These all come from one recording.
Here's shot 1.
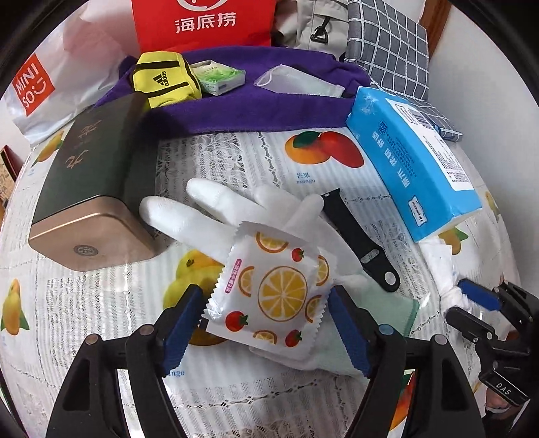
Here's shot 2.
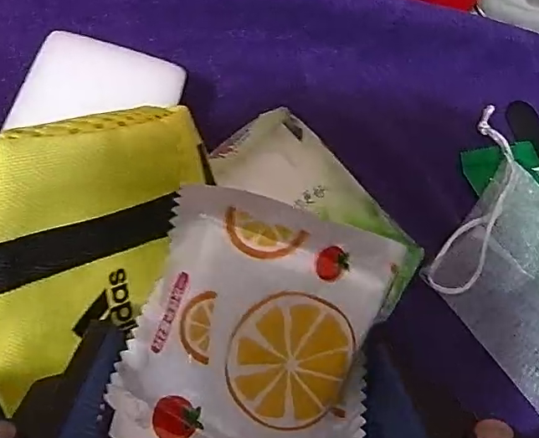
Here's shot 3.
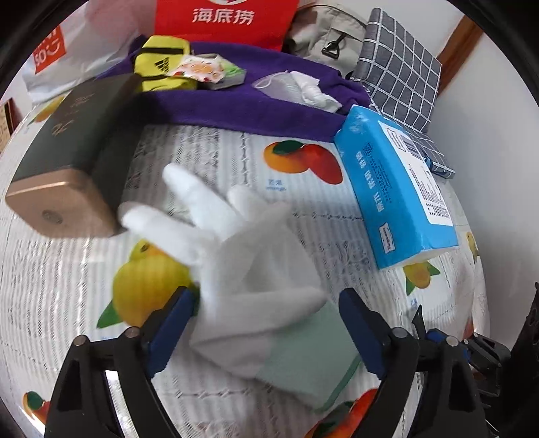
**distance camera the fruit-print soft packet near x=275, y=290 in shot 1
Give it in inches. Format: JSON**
{"value_in": 4.0}

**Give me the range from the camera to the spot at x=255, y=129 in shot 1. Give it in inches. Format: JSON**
{"value_in": 7.1}

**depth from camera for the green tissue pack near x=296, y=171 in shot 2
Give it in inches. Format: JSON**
{"value_in": 6.5}

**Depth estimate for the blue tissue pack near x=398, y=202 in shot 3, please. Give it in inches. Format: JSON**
{"value_in": 5.3}

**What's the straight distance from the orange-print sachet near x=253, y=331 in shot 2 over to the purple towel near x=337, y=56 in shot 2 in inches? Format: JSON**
{"value_in": 5.8}

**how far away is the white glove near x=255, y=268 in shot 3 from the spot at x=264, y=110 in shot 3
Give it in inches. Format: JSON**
{"value_in": 5.6}

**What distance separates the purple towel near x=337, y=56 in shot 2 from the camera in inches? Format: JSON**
{"value_in": 8.4}

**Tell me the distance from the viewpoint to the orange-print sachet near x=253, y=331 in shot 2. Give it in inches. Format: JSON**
{"value_in": 4.1}

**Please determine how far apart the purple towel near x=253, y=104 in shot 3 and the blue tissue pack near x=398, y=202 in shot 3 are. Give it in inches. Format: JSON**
{"value_in": 5.8}

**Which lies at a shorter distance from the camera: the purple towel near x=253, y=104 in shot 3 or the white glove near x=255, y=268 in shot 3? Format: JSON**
{"value": "white glove"}

